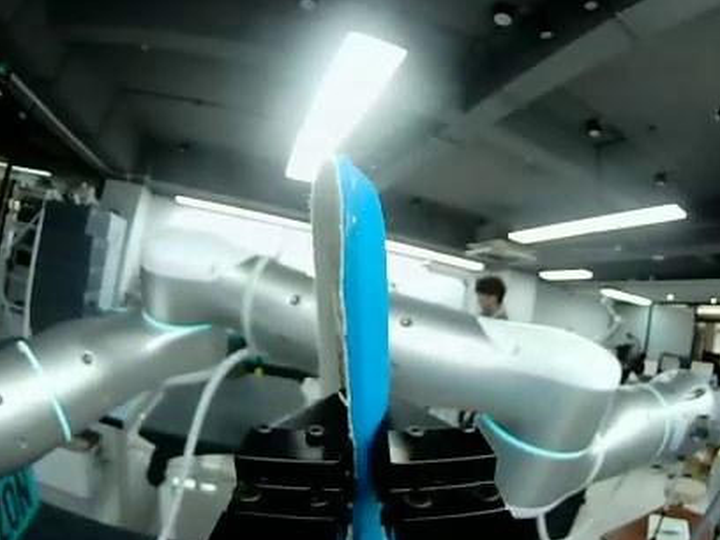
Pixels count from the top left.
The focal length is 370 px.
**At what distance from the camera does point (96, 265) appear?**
Roughly 1.54m

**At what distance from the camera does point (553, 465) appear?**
Roughly 0.30m

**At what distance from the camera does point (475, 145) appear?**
Roughly 3.27m

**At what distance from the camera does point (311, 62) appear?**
Roughly 2.37m

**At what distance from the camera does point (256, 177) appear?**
Roughly 5.01m

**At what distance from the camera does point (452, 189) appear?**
Roughly 4.45m

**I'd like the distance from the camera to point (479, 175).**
Roughly 3.86m

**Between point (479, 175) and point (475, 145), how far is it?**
Roughly 0.64m

